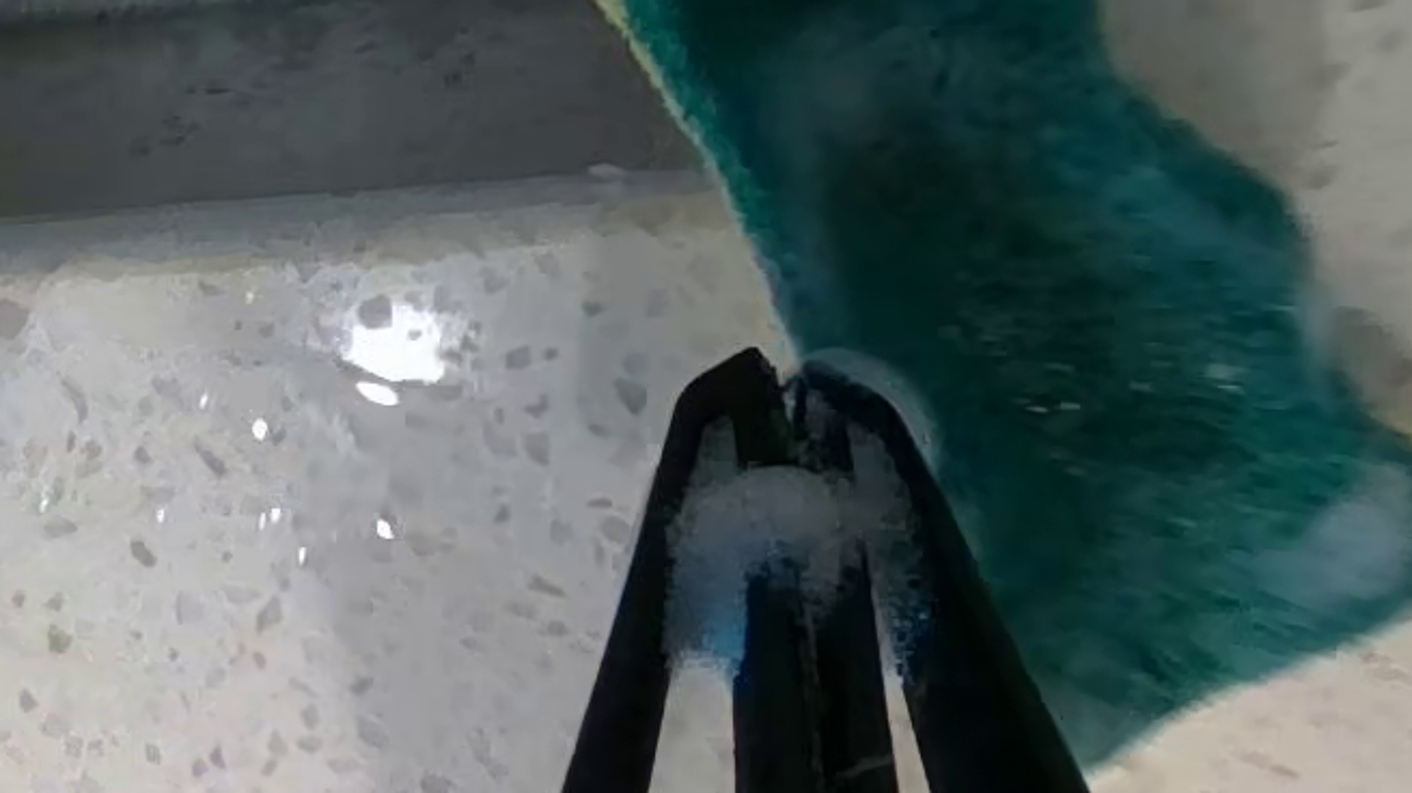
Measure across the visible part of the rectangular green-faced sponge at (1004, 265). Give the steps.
Physical span ≈ 4.4 cm
Opposite edges: (814, 365), (1225, 151)
Span in the image = √((1225 - 814)² + (365 - 151)²) = 463 px
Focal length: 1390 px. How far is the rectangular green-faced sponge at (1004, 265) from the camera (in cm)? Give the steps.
Depth = focal length × physical span / span in the image = 1390 × 4.4 / 463 = 13.2 cm
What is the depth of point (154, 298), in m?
0.152
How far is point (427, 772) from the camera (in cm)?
17.0
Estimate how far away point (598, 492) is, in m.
0.155
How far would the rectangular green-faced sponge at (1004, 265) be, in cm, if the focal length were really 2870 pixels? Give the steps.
Depth = focal length × physical span / span in the image = 2870 × 4.4 / 463 = 27.3 cm
